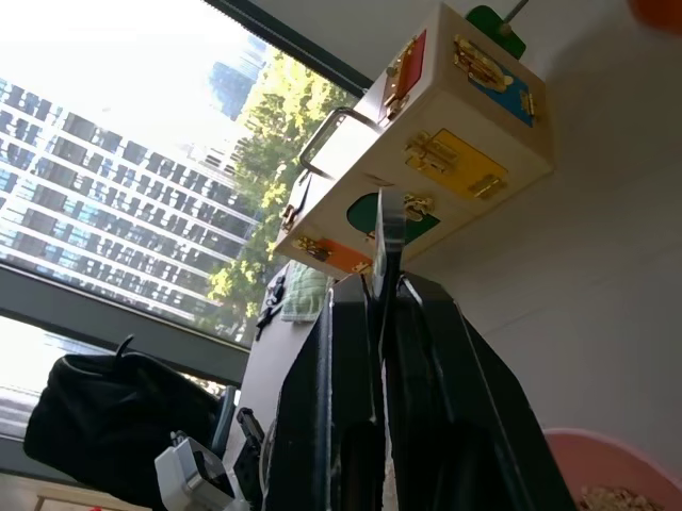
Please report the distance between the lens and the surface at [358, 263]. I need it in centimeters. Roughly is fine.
51 centimeters, roughly.
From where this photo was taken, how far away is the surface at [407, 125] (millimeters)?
Approximately 325 millimeters.
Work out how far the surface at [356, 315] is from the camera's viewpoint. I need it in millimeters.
The depth is 75 millimeters.
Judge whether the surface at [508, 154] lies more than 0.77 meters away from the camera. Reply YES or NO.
NO.
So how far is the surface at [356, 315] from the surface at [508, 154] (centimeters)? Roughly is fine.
That's roughly 30 centimeters.
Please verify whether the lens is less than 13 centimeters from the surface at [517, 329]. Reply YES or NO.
NO.
